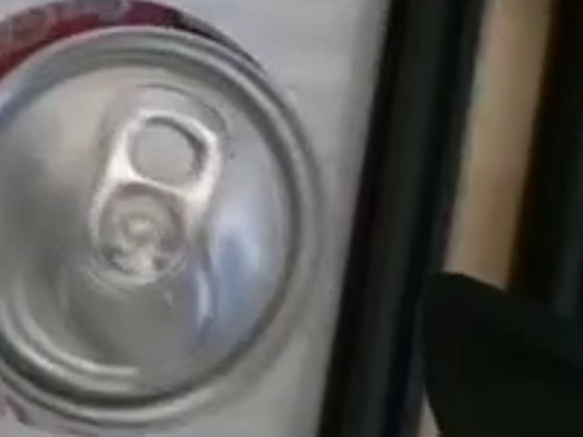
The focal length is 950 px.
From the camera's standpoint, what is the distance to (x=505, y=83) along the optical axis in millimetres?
285

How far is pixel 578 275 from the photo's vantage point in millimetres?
288

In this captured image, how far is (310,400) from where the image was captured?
27.0 centimetres

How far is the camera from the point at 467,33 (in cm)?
27.0

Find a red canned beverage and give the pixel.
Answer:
[123,225]

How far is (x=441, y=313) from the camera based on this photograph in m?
0.113

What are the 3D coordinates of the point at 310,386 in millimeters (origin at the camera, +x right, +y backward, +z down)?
(4, -269, 45)

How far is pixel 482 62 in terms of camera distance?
0.279 meters

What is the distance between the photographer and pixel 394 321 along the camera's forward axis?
27.3cm

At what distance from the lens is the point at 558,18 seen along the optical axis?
29.0 cm
